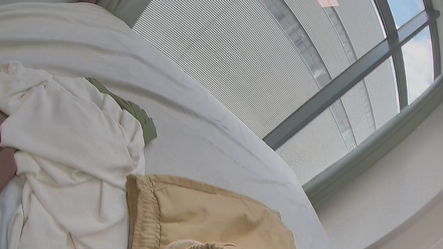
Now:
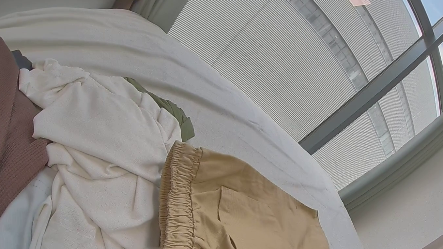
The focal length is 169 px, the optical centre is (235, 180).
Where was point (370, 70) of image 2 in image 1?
[334, 69]
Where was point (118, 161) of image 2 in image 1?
[83, 166]
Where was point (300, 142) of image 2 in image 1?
[264, 138]
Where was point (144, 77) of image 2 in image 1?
[106, 76]
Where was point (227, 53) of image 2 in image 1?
[193, 51]
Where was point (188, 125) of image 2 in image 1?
[150, 126]
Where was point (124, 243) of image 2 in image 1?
[93, 246]
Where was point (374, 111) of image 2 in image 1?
[336, 107]
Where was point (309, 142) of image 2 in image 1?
[272, 138]
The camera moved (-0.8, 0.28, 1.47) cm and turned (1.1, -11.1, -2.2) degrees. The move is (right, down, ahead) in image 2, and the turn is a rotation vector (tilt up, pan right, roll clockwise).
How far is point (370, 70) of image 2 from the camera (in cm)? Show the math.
In image 1: (334, 69)
Lens distortion: too large to triangulate
Estimated depth ≈ 95.6 cm
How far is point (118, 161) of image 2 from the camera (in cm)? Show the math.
In image 1: (83, 166)
Lens distortion: too large to triangulate
Estimated depth ≈ 13.7 cm
